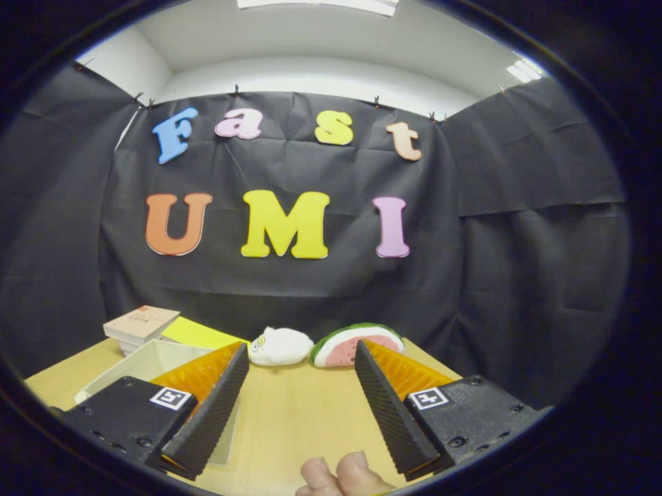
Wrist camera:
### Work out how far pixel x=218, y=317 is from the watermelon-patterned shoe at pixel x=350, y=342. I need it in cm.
52.0

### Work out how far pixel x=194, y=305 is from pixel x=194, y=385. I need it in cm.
82.6

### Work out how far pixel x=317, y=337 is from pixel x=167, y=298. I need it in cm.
64.6

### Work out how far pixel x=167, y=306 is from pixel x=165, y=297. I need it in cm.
4.6

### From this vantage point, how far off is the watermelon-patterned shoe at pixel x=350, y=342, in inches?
21.8

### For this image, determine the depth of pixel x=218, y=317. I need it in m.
0.739

